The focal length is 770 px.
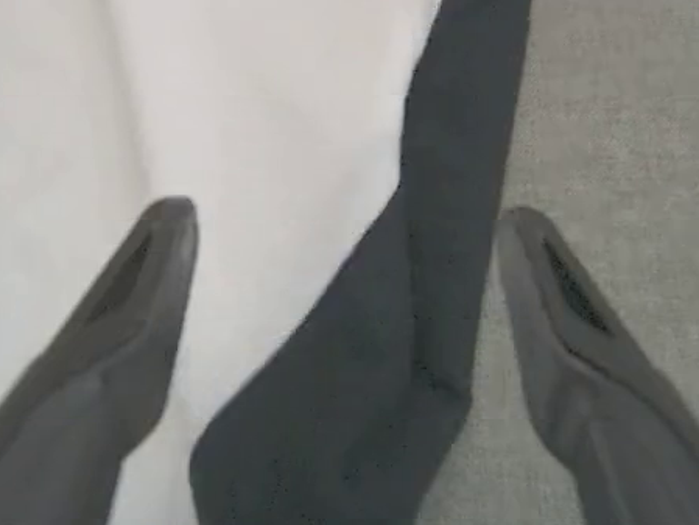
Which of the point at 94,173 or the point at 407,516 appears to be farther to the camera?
the point at 94,173

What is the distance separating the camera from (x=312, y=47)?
217 millimetres

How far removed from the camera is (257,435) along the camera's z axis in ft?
0.545

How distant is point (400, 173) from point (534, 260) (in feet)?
0.324

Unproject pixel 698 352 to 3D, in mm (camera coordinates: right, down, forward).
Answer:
(77, 20, 177)

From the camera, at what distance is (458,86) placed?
202mm

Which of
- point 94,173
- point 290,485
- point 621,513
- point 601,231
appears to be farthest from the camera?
point 94,173

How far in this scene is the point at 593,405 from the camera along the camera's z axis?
0.265ft

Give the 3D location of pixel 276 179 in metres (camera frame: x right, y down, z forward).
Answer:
(-0.020, -0.022, 0.203)

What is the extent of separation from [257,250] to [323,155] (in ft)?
0.102

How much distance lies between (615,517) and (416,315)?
0.107 metres

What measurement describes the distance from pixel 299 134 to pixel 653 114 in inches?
3.64

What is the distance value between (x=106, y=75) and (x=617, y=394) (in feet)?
0.622

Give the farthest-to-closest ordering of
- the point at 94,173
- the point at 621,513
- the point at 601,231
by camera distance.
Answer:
the point at 94,173
the point at 601,231
the point at 621,513

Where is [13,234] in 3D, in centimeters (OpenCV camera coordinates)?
(-9.3, -0.7, 21.0)

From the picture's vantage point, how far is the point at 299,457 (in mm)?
164

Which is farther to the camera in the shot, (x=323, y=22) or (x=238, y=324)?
(x=323, y=22)

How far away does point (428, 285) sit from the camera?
0.603ft

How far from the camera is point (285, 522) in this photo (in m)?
0.161

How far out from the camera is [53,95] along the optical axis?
0.739 ft

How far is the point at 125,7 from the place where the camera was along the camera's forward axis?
0.770 ft

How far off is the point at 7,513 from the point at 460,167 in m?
0.147
